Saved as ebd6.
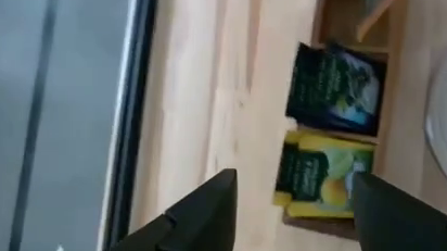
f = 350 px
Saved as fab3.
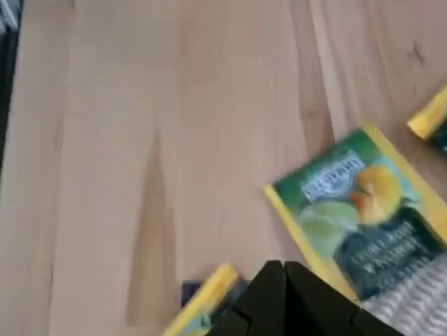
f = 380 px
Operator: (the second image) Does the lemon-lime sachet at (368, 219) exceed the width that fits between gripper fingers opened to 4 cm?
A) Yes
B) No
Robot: A
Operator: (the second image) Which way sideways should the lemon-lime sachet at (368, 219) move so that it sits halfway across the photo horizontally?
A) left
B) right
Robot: A
